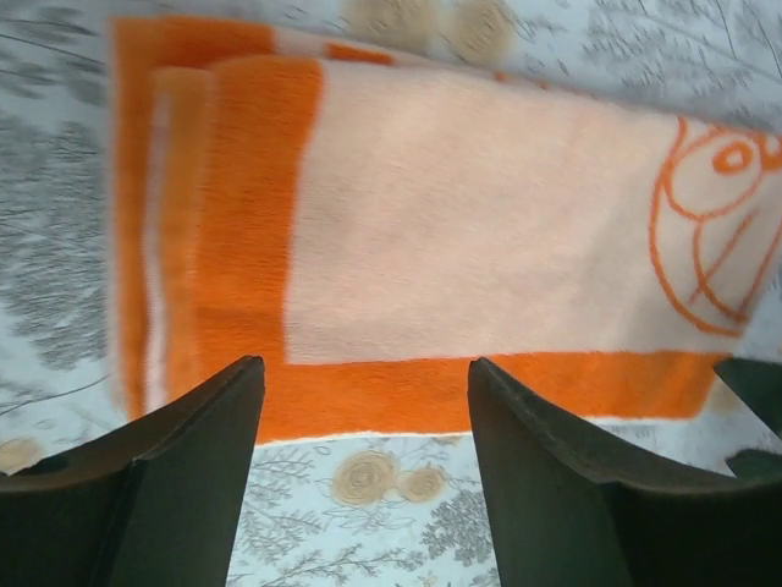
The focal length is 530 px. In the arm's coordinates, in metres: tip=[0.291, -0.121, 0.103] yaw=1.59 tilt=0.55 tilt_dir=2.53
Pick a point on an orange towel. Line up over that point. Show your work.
Orange towel: pixel (391, 220)
Spot straight below the gripper: (301, 268)
Error right in the picture: about 0.039 m
Error up in the picture: about 0.016 m
Picture right, in the arm's axes = (cos(yaw), sin(yaw)) = (cos(1.59), sin(1.59)) = (-0.019, 1.000)
Picture up, in the arm's axes = (-sin(yaw), cos(yaw)) = (-1.000, -0.019)
Move = error right * picture right + error up * picture up = 0.039 * (-0.019, 1.000) + 0.016 * (-1.000, -0.019) = (-0.017, 0.039) m
Target = tip + move = (0.291, -0.121) + (-0.017, 0.039) = (0.274, -0.082) m
Distance to move = sqrt((-0.017)^2 + 0.039^2) = 0.043 m
Lined up before moving (within 0.02 m)? 0.043 >= 0.02, so no
